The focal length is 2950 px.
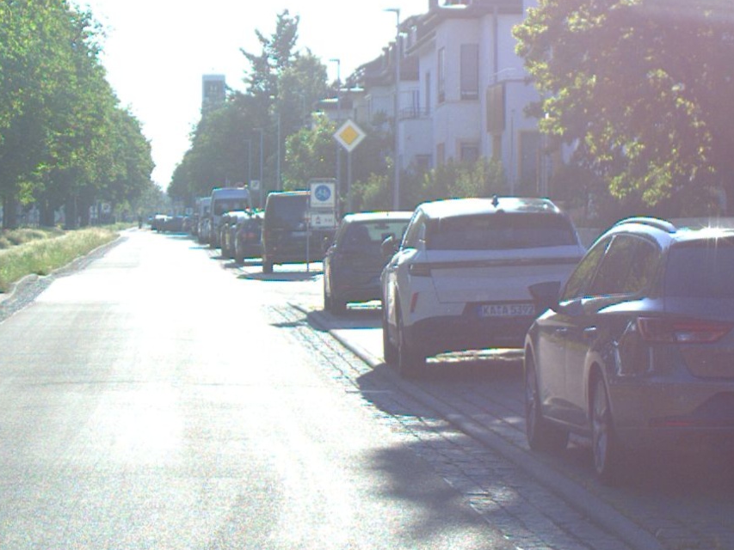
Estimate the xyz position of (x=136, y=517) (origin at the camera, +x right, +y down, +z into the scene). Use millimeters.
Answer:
(-1083, 1136, 13824)

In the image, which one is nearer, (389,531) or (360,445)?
(389,531)

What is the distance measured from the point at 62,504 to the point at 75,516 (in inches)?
27.1

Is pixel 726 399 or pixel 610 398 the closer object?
pixel 726 399

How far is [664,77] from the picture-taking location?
3992cm

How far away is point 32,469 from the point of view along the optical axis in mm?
16245

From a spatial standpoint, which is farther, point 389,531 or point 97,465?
point 97,465

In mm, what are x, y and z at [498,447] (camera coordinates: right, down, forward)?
(833, 1090, 18811)

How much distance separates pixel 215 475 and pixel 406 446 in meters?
2.56

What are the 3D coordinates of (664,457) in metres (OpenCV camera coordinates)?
(1.56, 0.95, 15.60)

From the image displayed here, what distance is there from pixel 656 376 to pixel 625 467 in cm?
63

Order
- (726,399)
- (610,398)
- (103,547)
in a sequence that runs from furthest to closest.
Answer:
(610,398) > (726,399) > (103,547)

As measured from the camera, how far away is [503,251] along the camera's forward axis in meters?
26.5

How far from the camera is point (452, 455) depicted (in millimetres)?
17936

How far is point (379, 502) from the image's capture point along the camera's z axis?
14.9 metres

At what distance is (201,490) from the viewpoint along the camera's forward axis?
15217 mm

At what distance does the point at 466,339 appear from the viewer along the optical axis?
26.5 metres

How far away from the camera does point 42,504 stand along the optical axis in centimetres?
1438

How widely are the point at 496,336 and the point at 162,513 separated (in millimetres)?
12747

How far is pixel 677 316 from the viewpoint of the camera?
49.7 feet

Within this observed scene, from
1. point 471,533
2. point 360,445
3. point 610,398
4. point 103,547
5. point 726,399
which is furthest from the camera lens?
point 360,445

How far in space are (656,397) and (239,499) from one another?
2204mm

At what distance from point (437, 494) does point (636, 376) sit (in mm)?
1206
